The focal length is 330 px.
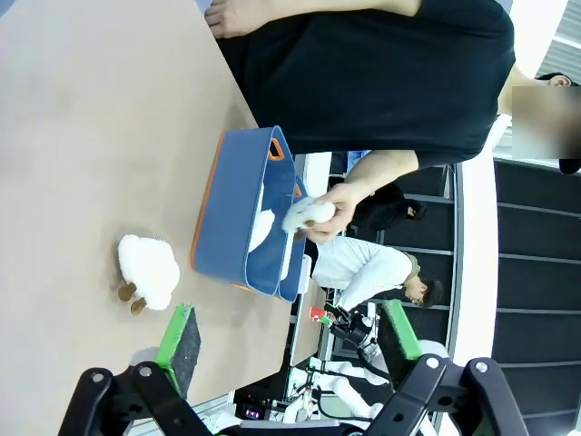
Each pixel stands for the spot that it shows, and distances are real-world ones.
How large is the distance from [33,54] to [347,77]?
1.852ft

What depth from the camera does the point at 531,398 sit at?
318.3 cm

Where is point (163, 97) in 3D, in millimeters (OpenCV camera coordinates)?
(-163, -161, 381)

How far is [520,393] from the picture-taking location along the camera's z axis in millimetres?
3258

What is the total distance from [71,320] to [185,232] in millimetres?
231

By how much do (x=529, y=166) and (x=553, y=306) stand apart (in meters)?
2.009

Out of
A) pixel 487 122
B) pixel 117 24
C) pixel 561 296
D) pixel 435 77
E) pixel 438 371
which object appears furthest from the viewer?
pixel 561 296

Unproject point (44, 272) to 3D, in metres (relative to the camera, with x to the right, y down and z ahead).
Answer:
(-0.220, 0.044, 0.235)

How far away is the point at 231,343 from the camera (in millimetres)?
674

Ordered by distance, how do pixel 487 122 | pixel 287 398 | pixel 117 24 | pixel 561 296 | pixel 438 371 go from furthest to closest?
pixel 561 296 > pixel 287 398 > pixel 487 122 > pixel 117 24 > pixel 438 371

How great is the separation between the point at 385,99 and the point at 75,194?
1.937 ft

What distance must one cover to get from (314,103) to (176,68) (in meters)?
0.348

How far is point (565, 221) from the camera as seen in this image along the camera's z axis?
3.523 metres

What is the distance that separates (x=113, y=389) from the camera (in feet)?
0.275

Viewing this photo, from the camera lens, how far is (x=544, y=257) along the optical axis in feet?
11.615

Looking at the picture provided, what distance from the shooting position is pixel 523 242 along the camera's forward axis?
3.666 metres

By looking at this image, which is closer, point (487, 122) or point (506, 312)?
point (487, 122)

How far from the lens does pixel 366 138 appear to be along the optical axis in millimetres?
721

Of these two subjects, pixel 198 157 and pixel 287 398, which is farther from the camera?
pixel 287 398

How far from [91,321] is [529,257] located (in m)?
4.792

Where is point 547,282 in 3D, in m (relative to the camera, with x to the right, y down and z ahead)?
(3.519, 0.820, 3.464)

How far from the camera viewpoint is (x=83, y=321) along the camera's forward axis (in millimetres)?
285

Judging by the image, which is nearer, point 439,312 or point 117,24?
point 117,24
